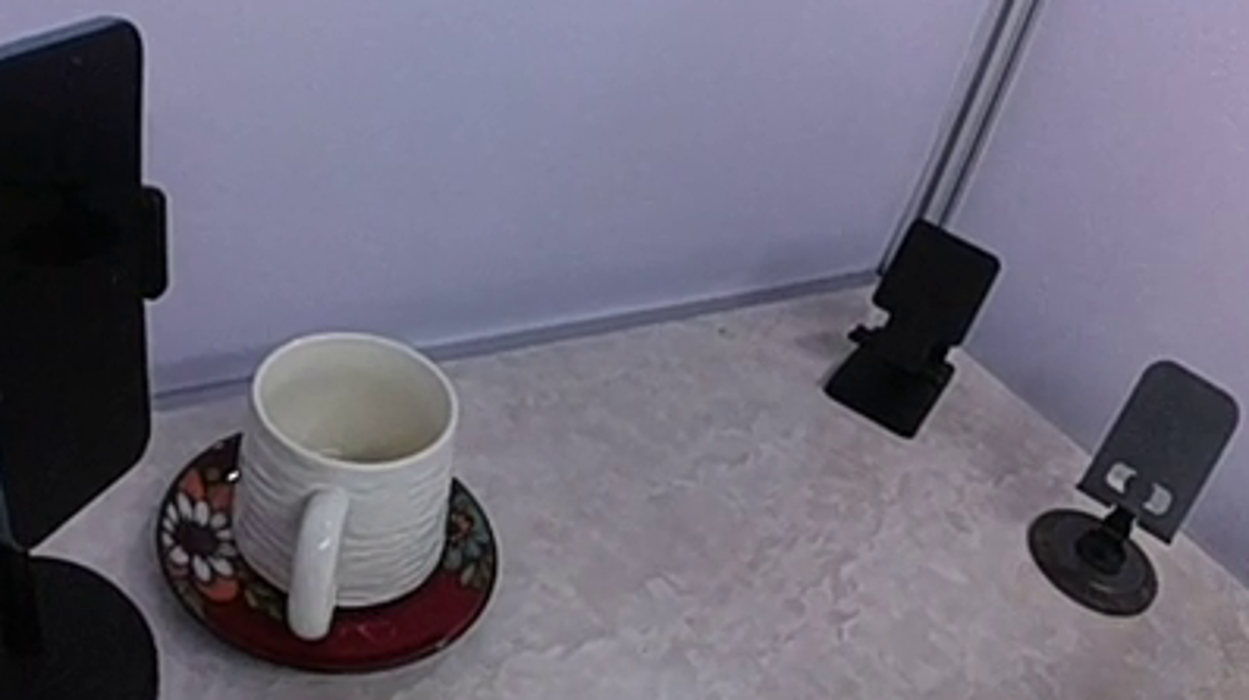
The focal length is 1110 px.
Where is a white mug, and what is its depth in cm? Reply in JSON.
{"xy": [346, 503], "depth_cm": 42.3}
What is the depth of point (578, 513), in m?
0.581
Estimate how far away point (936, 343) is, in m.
0.743
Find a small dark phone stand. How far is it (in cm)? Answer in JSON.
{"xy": [1147, 472], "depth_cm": 63.0}
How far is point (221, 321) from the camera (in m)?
0.578
